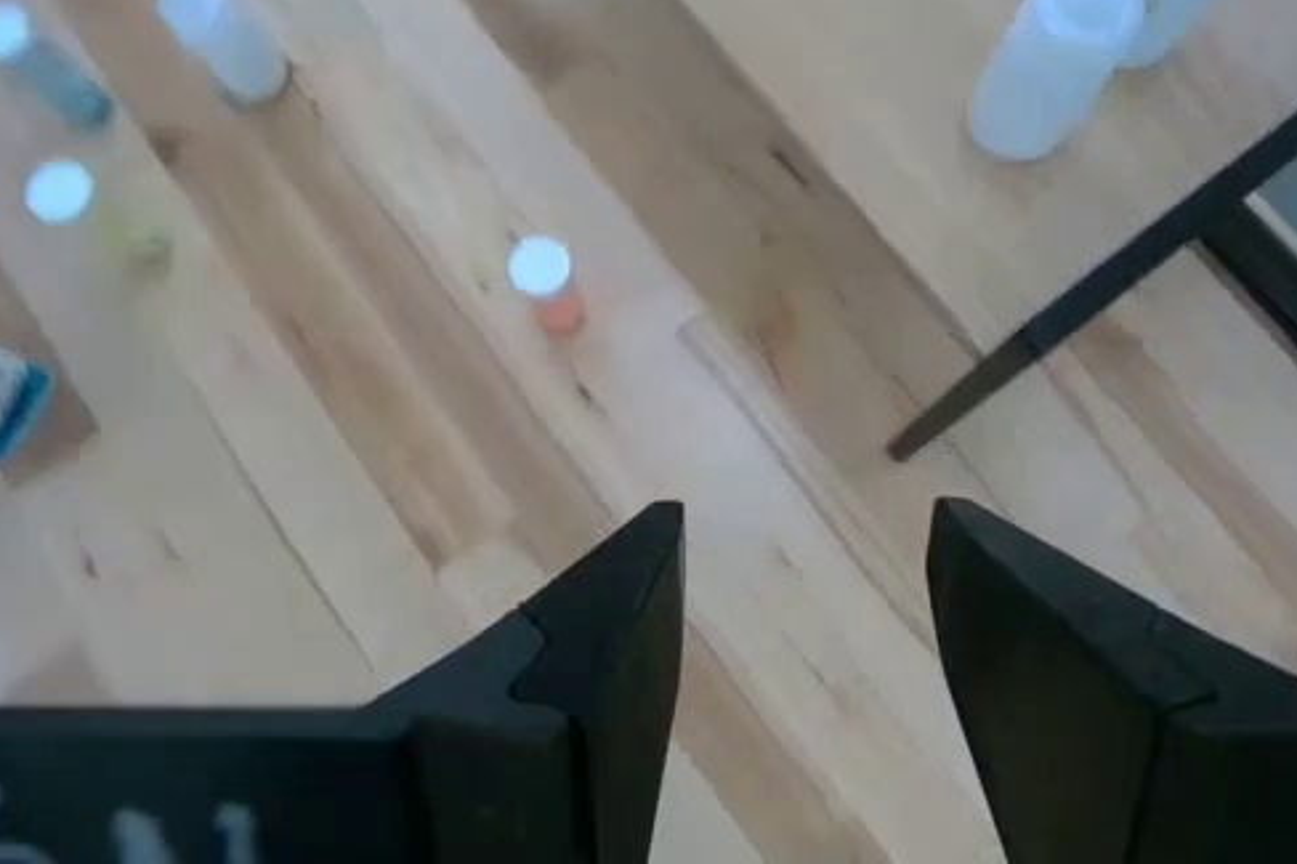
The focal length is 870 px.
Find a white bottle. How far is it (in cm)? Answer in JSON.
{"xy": [1064, 49], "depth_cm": 23.7}
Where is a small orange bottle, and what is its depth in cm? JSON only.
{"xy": [543, 275], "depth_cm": 36.3}
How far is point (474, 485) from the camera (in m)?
0.401
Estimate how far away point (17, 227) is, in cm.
42.4
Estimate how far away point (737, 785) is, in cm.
37.3
